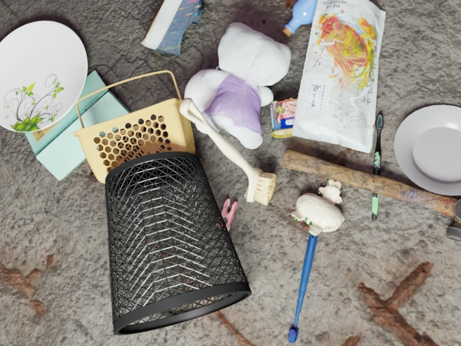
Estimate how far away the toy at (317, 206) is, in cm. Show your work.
Edges: (328, 179), (328, 232)
Real size across the view: about 9.0 cm
Size in pixels = 232 - 179 = 53 px
Focal length: about 590 px
Distance = focal length * real size / size in pixels = 590 * 9.0 / 53 = 100.2 cm
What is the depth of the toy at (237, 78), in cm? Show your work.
Edges: (264, 34), (216, 129)
Real size across the view: about 18.0 cm
Size in pixels = sqrt((264 - 216)^2 + (129 - 34)^2) = 106 px
Distance = focal length * real size / size in pixels = 590 * 18.0 / 106 = 100.2 cm
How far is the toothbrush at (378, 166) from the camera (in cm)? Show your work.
Edges: (380, 111), (374, 221)
Real size across the view: about 19.0 cm
Size in pixels = sqrt((380 - 374)^2 + (221 - 111)^2) = 110 px
Distance = focal length * real size / size in pixels = 590 * 19.0 / 110 = 101.9 cm
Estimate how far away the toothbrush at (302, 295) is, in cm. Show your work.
Edges: (313, 235), (291, 343)
Real size across the view: about 18.7 cm
Size in pixels = sqrt((313 - 291)^2 + (343 - 235)^2) = 110 px
Distance = focal length * real size / size in pixels = 590 * 18.7 / 110 = 100.3 cm
